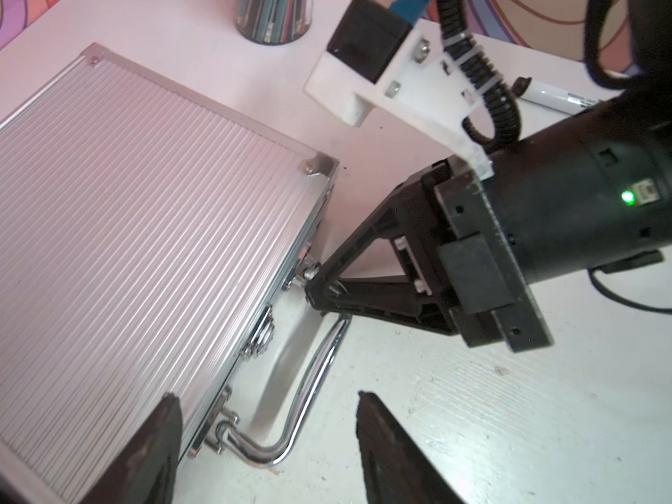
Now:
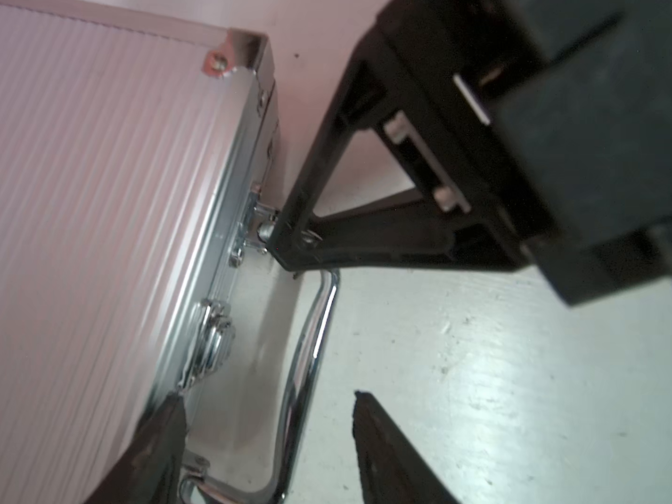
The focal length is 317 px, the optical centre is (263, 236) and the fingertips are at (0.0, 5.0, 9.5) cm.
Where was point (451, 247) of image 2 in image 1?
[419, 313]
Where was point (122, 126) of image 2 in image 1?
[243, 188]
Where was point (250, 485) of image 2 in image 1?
[263, 442]
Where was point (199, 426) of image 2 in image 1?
[236, 394]
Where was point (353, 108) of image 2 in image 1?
[380, 225]
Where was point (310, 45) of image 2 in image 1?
[356, 164]
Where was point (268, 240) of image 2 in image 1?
[308, 283]
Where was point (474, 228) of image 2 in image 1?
[432, 305]
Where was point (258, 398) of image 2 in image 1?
[273, 393]
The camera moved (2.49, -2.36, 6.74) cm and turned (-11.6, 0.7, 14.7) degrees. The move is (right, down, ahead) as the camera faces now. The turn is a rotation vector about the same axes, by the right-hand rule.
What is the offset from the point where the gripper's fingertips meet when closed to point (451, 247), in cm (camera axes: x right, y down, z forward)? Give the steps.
Match in image 1: (419, 313)
Lens distortion: small, but non-square pixels can throw off triangulation
Estimated depth: about 8.0 cm
Right of the camera = (x - centre x) * depth / focal length = (451 - 263) * 8.0 / 317 = 4.7 cm
Down from the camera = (y - centre y) * depth / focal length = (247 - 236) * 8.0 / 317 = 0.3 cm
From the fingertips = (right, down, depth) - fingertips = (4.7, 0.3, 8.0) - (0.0, 5.0, 9.5) = (4.7, -4.7, -1.5) cm
Would the fingertips close on that exact spot? no
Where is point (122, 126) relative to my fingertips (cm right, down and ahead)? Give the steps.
Match in image 1: (243, 188)
Lens distortion: small
With the camera's turn undone = (243, 188) rotated by (11.6, -0.7, -14.7) degrees = (217, 128)
Disparity in x = 217 - 122 = 95 px
Pixels from centre = 217 - 263 = -46 px
Depth = (focal length * move right - pixels from centre * move ahead) / disparity = (317 * 2.49 - (-46) * 6.74) / 95 = (789.33 - (-310.04)) / 95 = 1099.37 / 95 = 11.6 cm
Right of the camera: about -5.2 cm
Down from the camera: about -3.8 cm
From the fingertips = (right, down, depth) - fingertips = (-5.2, -3.8, 11.6) - (0.0, 5.0, 9.5) = (-5.2, -8.8, 2.1) cm
Would the fingertips close on that exact spot? no
